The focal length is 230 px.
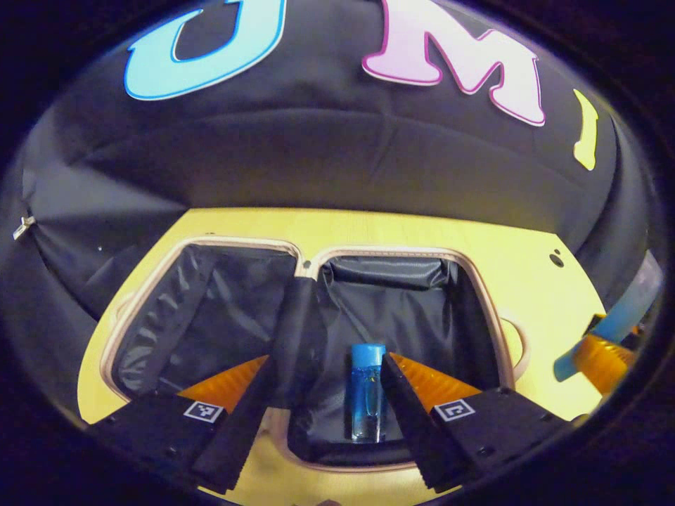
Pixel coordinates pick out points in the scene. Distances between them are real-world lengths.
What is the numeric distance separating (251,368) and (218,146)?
1.197 feet

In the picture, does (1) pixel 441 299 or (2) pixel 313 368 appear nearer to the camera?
(2) pixel 313 368

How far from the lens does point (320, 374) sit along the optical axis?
22.1cm

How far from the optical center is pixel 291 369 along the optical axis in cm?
17.4

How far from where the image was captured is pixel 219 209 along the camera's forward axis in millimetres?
489

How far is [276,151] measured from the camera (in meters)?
0.319

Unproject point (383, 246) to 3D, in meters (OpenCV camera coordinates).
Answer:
(0.064, -0.011, 0.306)

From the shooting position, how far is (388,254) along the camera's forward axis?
0.302m

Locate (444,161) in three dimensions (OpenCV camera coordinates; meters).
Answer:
(0.180, -0.174, 0.320)

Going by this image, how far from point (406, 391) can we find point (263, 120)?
1.227 ft

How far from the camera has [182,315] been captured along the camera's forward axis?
24.5 cm

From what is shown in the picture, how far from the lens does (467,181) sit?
1.146ft

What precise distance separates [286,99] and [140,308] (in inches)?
15.15

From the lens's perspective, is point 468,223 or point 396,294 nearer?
point 396,294

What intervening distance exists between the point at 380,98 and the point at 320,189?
0.734 ft

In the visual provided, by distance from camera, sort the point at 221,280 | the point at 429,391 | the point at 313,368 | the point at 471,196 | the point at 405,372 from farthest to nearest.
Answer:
the point at 471,196
the point at 221,280
the point at 313,368
the point at 405,372
the point at 429,391

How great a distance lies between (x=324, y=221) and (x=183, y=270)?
0.290 meters

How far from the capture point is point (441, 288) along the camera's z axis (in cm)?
31.0

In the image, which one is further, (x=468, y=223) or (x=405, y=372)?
(x=468, y=223)

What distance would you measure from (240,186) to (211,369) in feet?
1.198

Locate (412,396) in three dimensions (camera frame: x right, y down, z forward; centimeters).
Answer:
(3.6, 7.6, 8.2)

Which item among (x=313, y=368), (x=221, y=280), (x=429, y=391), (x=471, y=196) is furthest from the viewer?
(x=471, y=196)

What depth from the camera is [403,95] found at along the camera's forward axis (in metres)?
0.227
